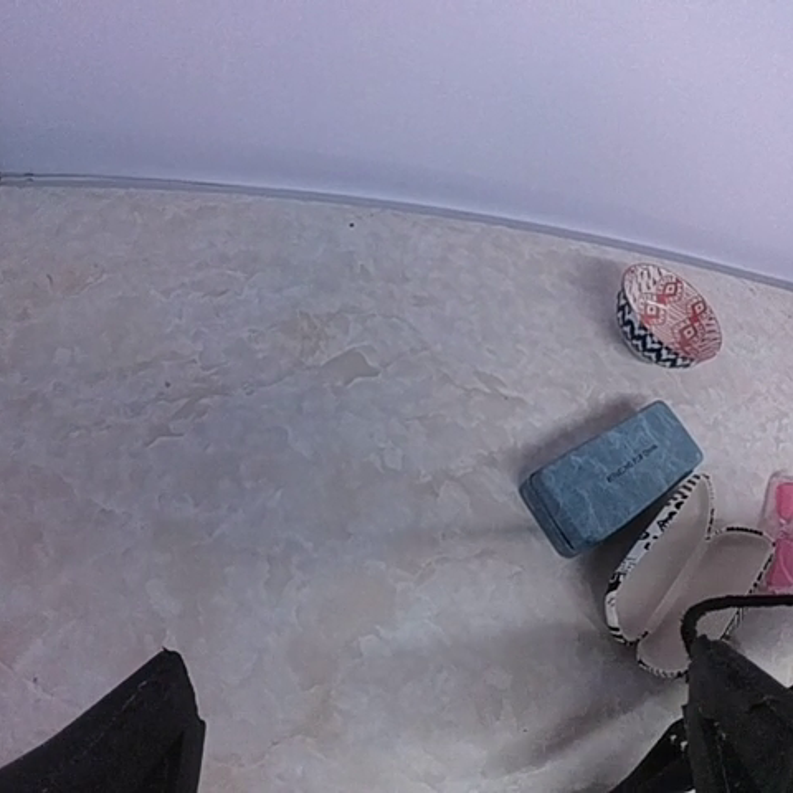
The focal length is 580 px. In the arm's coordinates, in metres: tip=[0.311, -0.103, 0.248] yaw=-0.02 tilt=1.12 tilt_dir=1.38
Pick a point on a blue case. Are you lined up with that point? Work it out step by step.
Blue case: pixel (600, 486)
Where the gripper would land if it went straight down: (297, 737)
Offset right in the picture ≈ 0.194 m
Offset up in the picture ≈ 0.169 m
Picture right, in the arm's axes = (cos(yaw), sin(yaw)) = (cos(-0.02), sin(-0.02)) = (1.000, -0.020)
Picture up, in the arm's axes = (-sin(yaw), cos(yaw)) = (0.020, 1.000)
Move = offset right × picture right + offset up × picture up = 0.194 × (1.000, -0.020) + 0.169 × (0.020, 1.000) = (0.197, 0.165) m
Goal = tip + move = (0.311, -0.103) + (0.197, 0.165) = (0.508, 0.062) m
Length of the move = √(0.197² + 0.165²) = 0.257 m
Lined up (within 0.02 m)? 0.257 ≥ 0.02, so no
